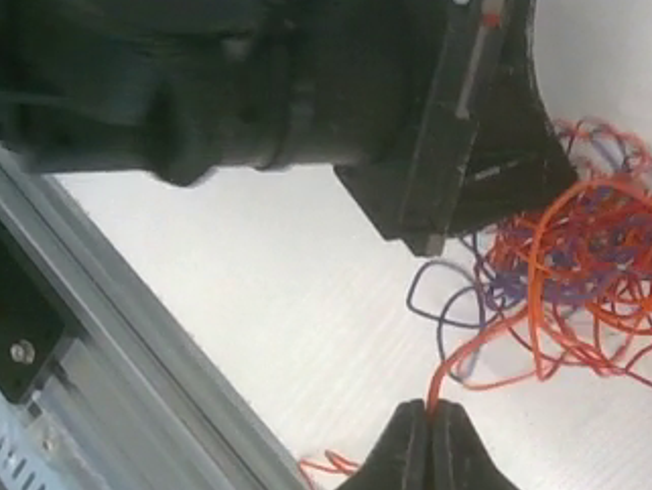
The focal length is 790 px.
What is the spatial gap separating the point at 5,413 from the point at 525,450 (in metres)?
0.338

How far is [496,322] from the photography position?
35.6cm

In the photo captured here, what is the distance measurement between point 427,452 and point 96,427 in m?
0.402

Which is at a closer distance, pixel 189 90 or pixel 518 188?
pixel 189 90

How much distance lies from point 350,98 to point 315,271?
19.2 cm

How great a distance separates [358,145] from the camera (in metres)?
0.242

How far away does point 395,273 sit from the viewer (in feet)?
1.272

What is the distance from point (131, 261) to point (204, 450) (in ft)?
0.388

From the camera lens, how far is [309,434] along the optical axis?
0.403 metres

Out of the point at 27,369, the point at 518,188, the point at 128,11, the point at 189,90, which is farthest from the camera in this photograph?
the point at 27,369

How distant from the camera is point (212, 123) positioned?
0.206 meters

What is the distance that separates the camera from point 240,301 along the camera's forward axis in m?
0.433

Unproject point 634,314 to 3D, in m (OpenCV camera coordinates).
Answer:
(0.132, 0.028, 0.323)

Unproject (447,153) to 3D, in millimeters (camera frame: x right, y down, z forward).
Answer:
(38, -28, 244)

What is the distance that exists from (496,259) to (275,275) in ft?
0.405

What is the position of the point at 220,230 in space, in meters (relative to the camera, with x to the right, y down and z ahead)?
(-0.055, -0.007, 0.445)

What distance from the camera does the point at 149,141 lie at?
0.207 m

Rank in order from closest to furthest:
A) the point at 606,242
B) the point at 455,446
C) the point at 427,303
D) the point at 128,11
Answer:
the point at 455,446
the point at 128,11
the point at 606,242
the point at 427,303

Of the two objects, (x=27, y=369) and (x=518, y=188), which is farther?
(x=27, y=369)

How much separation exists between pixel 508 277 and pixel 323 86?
0.168 meters

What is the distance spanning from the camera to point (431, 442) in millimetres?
117

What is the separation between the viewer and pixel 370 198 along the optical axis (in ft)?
0.868
